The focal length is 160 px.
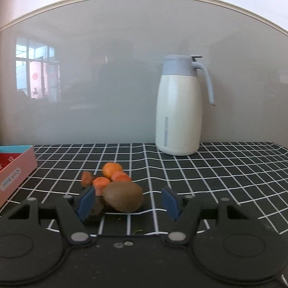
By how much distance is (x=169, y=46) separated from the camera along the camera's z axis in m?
0.448

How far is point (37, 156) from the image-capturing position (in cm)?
40.9

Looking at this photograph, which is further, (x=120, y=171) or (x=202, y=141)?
(x=202, y=141)

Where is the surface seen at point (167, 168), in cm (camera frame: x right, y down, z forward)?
(5.3, 5.4, 36.5)

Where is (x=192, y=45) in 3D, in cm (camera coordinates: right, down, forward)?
(16.3, -31.8, 44.6)

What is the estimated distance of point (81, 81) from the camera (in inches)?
18.51

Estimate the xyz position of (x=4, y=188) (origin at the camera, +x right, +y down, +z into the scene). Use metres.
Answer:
(-0.252, 0.080, 0.213)

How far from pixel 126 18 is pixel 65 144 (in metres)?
0.474

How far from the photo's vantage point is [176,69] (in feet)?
1.205

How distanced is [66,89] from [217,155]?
0.501 meters

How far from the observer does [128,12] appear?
1.330ft

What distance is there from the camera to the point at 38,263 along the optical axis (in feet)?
0.110

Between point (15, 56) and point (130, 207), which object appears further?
point (15, 56)

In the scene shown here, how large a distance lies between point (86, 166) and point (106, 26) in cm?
43.4

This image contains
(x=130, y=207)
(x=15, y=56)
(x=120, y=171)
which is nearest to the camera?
(x=130, y=207)

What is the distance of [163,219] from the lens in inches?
8.52

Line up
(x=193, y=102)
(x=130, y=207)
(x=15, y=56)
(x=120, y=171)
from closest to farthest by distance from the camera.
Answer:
(x=130, y=207)
(x=120, y=171)
(x=193, y=102)
(x=15, y=56)

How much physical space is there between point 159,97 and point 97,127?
0.743 ft

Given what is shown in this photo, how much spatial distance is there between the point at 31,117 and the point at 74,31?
0.338m

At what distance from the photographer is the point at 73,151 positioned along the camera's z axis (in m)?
0.450

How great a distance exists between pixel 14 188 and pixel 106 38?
19.02 inches

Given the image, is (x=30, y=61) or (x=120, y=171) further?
(x=30, y=61)

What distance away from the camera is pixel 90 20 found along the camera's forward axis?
406 millimetres
